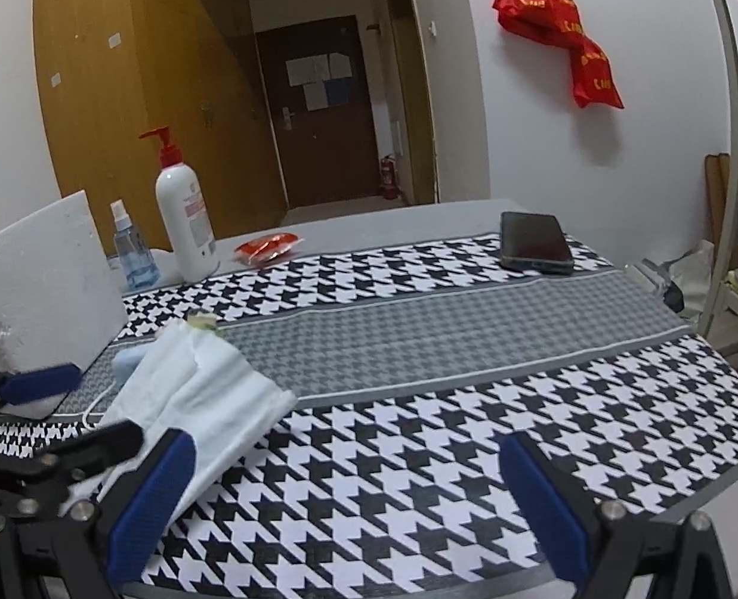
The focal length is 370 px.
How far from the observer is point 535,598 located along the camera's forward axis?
9.6 centimetres

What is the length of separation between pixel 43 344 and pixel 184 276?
210 mm

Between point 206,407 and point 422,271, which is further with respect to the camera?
point 422,271

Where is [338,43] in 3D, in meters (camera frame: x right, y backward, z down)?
(-0.263, -3.085, -2.649)

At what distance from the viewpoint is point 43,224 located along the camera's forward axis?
0.226 meters

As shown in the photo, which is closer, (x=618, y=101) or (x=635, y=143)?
(x=618, y=101)

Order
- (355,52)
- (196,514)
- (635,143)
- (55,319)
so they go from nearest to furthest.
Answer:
(196,514)
(55,319)
(635,143)
(355,52)

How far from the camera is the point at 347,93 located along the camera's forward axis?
336.0 centimetres

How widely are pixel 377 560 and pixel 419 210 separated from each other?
49.0cm

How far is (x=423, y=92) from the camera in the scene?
2.408 metres

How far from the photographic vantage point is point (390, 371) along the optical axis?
0.765 feet

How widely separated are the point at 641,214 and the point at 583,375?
1.673m

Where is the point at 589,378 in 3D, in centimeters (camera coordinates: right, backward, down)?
(14.1, -19.8, 4.7)

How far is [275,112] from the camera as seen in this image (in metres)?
3.395

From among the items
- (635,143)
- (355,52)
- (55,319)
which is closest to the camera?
(55,319)

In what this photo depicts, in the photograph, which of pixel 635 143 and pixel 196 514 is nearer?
pixel 196 514

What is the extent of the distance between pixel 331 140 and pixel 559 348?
3807 millimetres

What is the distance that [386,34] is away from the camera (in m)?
2.463

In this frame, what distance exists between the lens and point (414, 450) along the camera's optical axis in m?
0.175

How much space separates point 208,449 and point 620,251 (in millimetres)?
1812

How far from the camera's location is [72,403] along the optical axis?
0.757 feet

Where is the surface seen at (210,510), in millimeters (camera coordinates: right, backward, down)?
(-79, -149, 106)

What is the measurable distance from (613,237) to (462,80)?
0.945m
